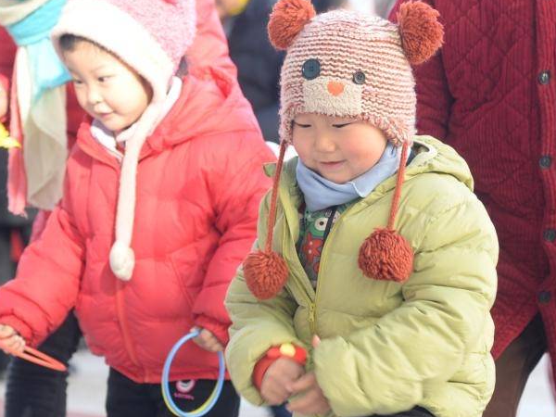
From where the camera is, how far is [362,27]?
5732 millimetres

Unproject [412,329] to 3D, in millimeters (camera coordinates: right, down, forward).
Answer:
(241, 217, 5381)

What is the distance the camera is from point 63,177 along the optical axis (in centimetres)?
779

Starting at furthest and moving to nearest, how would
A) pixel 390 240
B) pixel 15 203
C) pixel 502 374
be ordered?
pixel 15 203 → pixel 502 374 → pixel 390 240

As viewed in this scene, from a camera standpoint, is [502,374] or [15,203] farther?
[15,203]

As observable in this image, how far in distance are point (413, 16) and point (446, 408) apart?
2.43 ft

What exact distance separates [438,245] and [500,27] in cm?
116

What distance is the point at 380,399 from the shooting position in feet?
17.8

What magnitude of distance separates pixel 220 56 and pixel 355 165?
2024mm

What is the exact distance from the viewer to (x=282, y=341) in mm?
5702

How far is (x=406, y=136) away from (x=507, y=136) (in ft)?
2.96

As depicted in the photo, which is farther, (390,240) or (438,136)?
(438,136)

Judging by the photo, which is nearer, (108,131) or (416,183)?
(416,183)

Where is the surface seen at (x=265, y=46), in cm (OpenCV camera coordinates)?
(-5, -69, 1281)

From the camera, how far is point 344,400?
5.43m

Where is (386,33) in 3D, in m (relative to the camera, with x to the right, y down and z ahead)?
(0.21, -0.33, 5.76)

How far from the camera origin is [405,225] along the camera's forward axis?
18.2ft

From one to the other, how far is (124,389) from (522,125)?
1.33m

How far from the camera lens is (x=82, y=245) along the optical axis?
7.24 meters

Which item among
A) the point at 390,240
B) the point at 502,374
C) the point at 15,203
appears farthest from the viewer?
the point at 15,203

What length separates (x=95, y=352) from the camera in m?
7.29

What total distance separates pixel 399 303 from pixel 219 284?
107cm

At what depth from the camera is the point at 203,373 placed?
704 centimetres
